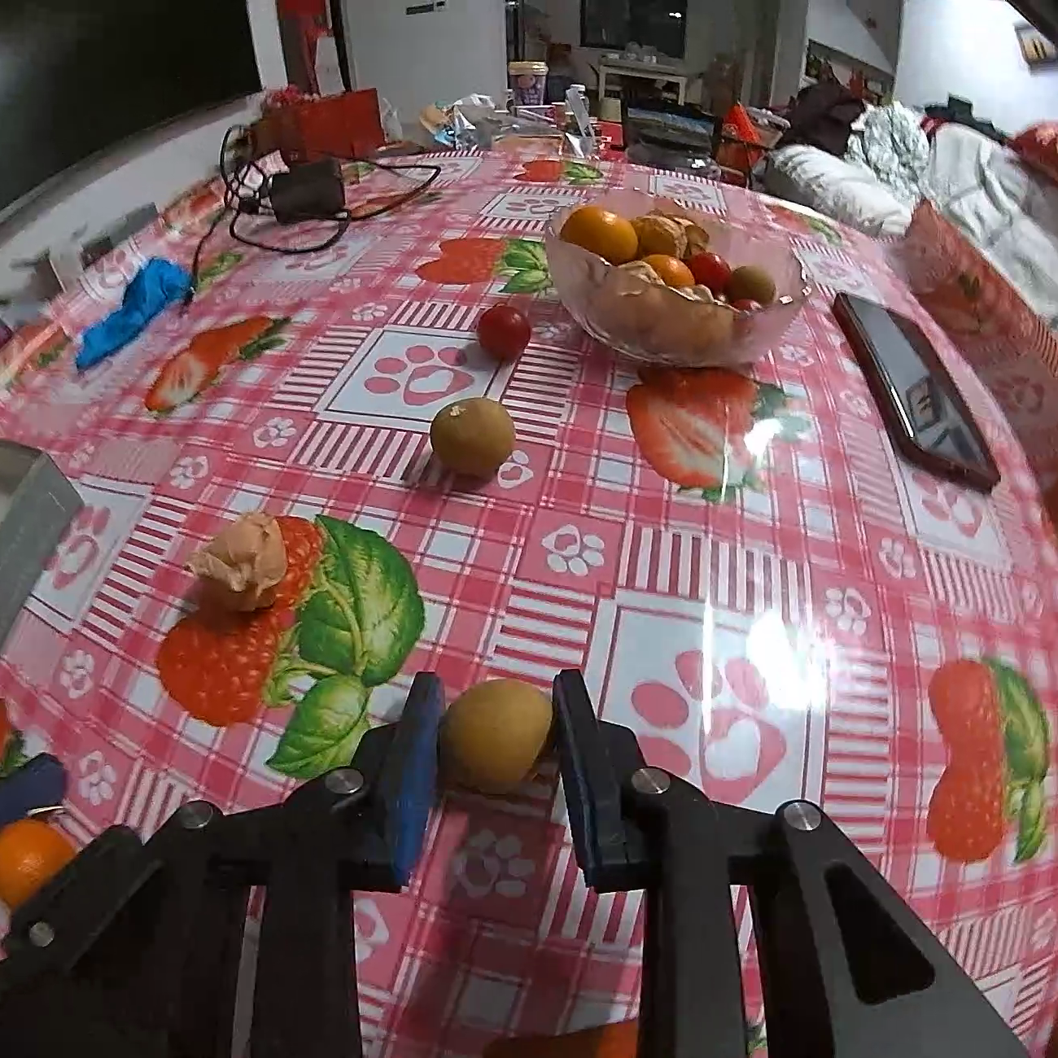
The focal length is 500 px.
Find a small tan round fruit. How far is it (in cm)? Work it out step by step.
Position in the image: (495, 729)
Endpoints: (445, 718), (541, 750)
Apparent span = sqrt((541 - 445)^2 + (750 - 718)^2) = 101 px
Physical span ≈ 2.2 cm
Depth = focal length * physical span / apparent span = 500 * 2.2 / 101 = 10.9 cm
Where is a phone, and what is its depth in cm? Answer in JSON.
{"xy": [915, 420], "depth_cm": 17.4}
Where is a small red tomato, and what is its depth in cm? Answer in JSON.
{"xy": [504, 328], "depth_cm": 19.1}
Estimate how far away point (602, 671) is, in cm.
12.9
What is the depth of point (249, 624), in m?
0.139
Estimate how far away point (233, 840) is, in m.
0.064
